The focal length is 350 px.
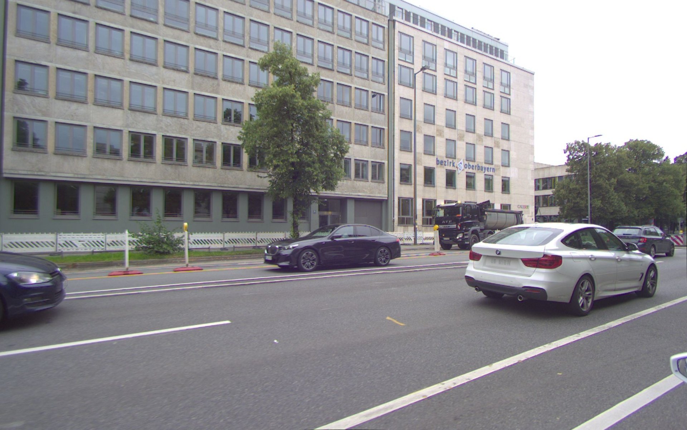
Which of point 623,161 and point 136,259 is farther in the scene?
point 623,161

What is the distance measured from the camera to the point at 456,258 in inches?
231

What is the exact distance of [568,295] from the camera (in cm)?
563

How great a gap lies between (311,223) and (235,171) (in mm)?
7053

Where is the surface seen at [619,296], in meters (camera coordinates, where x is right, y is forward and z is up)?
(5.47, 7.05, -1.51)

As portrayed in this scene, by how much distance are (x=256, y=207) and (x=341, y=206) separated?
7.66m

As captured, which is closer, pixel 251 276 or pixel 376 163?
pixel 251 276

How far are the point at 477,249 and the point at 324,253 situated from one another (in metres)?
6.42

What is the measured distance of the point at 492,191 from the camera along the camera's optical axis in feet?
131

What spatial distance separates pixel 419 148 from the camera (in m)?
34.4

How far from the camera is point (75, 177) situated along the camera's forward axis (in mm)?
20742

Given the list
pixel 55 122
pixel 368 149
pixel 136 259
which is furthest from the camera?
pixel 368 149

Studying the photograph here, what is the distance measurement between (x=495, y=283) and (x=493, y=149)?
3896cm

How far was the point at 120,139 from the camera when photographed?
2163 centimetres

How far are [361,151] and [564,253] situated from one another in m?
25.8

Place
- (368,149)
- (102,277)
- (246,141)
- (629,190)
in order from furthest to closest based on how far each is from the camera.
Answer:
(629,190), (368,149), (246,141), (102,277)

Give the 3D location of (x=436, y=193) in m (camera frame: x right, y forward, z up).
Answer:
(9.11, 35.50, 2.30)

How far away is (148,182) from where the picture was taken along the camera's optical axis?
74.4 ft

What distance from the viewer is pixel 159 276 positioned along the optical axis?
30.5ft

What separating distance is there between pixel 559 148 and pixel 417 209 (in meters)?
43.3

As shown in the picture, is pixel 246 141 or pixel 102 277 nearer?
pixel 102 277

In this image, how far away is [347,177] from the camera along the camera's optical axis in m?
29.9

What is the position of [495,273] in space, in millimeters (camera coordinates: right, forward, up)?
(2231, 5254, -802)
